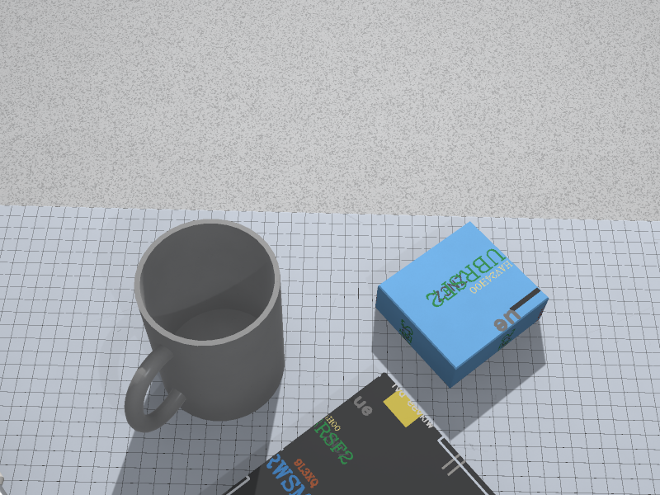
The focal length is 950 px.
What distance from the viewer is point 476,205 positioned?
1.707 metres

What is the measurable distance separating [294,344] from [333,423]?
0.072 meters

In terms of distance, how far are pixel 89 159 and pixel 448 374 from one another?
4.244 feet

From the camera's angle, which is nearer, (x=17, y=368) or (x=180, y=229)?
(x=180, y=229)

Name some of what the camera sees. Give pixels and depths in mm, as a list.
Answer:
- mug (208, 304): 603 mm

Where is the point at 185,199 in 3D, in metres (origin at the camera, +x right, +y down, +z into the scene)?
(-0.258, -0.086, 1.701)

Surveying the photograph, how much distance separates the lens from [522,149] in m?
1.773

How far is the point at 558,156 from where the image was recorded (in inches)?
69.56

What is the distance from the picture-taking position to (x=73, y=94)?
182.2 cm

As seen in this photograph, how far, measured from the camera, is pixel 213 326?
0.605 meters

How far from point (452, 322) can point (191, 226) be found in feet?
0.560

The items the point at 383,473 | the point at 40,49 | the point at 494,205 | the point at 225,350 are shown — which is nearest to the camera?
the point at 225,350

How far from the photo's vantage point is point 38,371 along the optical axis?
0.591 metres

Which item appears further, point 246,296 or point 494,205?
point 494,205

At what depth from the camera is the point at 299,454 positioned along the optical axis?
1.768 ft

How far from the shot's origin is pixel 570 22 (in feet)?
6.380

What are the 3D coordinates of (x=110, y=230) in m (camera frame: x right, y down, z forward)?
(-0.148, -0.011, 0.646)

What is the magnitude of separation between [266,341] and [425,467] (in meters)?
0.115
